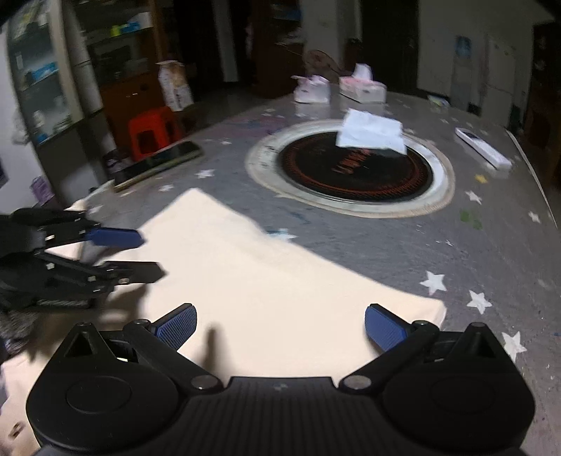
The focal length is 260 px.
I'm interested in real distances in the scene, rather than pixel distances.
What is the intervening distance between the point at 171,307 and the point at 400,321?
0.530 ft

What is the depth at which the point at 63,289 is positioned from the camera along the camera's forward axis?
0.119 metres

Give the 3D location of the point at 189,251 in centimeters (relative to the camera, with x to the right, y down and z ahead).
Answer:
(-8.2, 0.7, 22.6)

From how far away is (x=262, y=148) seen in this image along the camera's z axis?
1.311 ft

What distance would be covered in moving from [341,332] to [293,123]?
1.456 feet

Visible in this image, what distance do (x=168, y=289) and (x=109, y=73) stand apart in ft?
7.685

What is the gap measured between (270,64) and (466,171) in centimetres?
368.4

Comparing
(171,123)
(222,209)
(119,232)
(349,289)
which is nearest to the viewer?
(349,289)

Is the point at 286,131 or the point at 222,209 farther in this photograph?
the point at 286,131

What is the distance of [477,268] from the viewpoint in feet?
0.630

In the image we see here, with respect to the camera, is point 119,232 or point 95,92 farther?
point 95,92

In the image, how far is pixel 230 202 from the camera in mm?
294

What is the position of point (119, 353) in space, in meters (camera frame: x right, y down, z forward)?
(-0.060, 0.041, 0.077)

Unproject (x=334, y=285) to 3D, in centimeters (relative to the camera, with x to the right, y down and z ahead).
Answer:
(4.0, 3.1, 18.8)

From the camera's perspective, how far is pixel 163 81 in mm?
1684

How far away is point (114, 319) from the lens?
18.0 centimetres

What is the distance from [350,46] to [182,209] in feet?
14.585

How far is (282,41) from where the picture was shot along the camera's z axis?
9.770 feet

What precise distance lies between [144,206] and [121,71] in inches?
88.25

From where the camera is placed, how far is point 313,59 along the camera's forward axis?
329.7 centimetres

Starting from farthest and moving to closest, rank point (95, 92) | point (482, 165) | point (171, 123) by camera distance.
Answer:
point (171, 123) → point (95, 92) → point (482, 165)

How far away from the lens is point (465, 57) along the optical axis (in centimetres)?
250.8

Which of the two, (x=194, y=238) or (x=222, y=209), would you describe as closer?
(x=194, y=238)
